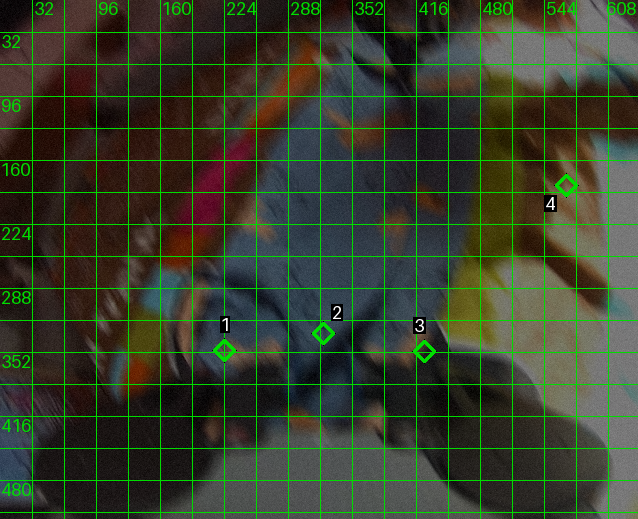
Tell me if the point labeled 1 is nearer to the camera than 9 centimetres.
No

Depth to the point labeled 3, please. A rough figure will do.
The depth is 17 centimetres.

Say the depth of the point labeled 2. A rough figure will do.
17 centimetres.

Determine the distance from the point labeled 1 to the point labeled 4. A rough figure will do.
Roughly 27 centimetres in a straight line.

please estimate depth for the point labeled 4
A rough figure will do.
Its depth is about 15 centimetres.

